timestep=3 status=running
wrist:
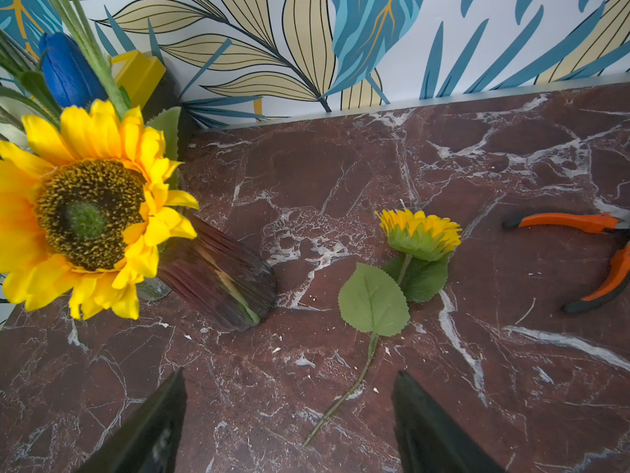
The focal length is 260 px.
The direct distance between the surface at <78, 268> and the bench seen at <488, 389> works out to 0.35 m.
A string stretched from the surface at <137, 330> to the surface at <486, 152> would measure 0.58 m.
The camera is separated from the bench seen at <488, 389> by 0.28 m.
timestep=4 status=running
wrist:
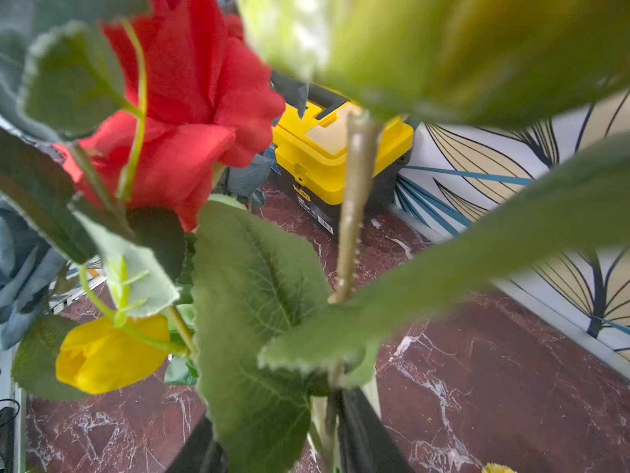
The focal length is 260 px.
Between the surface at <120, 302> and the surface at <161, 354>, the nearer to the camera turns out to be the surface at <120, 302>.
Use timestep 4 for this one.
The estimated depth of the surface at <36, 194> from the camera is 0.06 m.
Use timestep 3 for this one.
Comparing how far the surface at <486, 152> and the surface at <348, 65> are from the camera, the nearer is the surface at <486, 152>.
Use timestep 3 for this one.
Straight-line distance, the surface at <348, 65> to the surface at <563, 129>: 0.31 m.
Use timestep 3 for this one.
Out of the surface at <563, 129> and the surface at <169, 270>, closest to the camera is the surface at <169, 270>.
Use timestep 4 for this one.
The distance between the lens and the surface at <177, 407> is 0.38 m.
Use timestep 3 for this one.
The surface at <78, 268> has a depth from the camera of 0.12 m.
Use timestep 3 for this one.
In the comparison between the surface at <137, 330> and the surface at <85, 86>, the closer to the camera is the surface at <85, 86>.
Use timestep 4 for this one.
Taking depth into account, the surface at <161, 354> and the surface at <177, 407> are 0.34 m apart.
